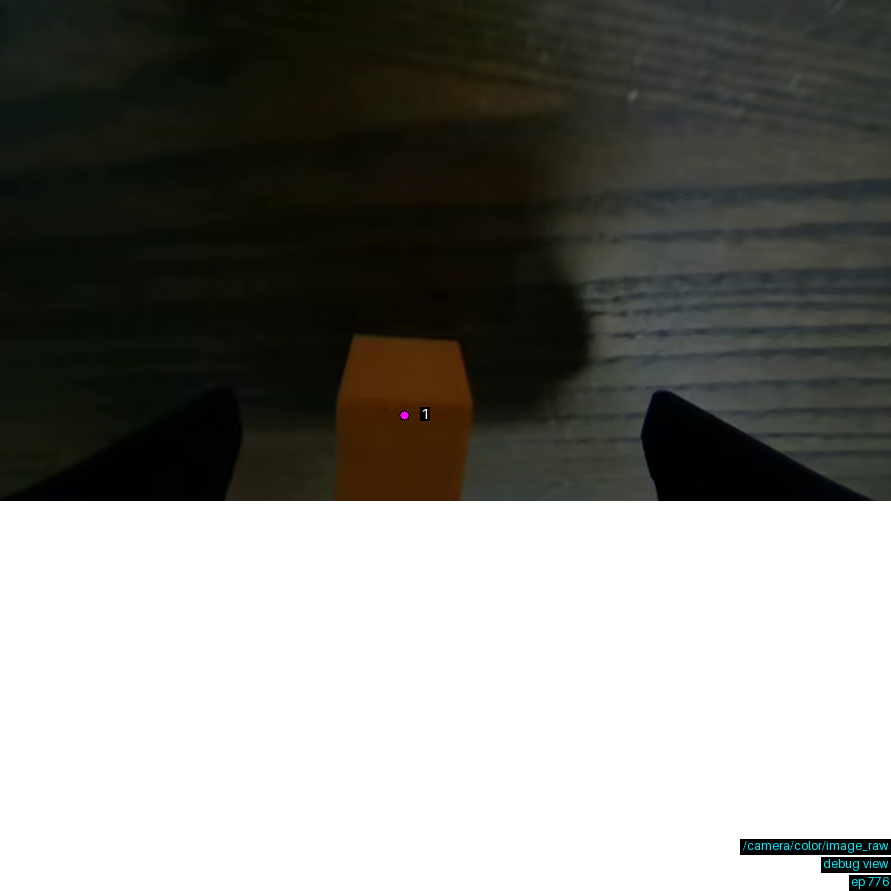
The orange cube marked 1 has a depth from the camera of 3 in.
